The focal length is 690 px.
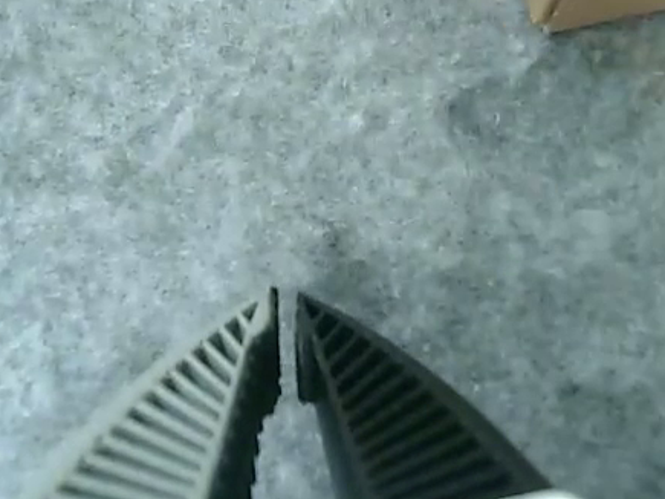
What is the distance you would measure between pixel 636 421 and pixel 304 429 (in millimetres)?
69

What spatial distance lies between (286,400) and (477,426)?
0.201 feet

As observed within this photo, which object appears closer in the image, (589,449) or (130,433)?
(130,433)

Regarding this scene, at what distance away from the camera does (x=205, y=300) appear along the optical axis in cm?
15.6

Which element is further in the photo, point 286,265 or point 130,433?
point 286,265

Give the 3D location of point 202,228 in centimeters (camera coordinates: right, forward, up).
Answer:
(-3.0, 16.0, 0.5)

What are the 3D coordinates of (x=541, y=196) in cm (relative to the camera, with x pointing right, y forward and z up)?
(4.8, 15.5, 1.2)

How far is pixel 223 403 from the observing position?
10.3 centimetres

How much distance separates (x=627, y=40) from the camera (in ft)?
0.53

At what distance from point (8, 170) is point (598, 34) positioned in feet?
0.47

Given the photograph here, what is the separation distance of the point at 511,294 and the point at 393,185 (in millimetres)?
36

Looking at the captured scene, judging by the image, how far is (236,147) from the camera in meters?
0.16

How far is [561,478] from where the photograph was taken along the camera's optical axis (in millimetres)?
142

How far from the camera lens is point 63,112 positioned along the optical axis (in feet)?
0.56

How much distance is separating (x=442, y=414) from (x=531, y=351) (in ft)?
0.18

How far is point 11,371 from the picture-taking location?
15.6 centimetres

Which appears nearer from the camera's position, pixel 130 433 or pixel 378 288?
pixel 130 433

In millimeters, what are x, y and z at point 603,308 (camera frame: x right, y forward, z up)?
(59, 148, -13)

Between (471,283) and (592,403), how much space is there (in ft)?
0.12

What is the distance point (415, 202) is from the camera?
0.514 ft

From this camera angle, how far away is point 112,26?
174 millimetres
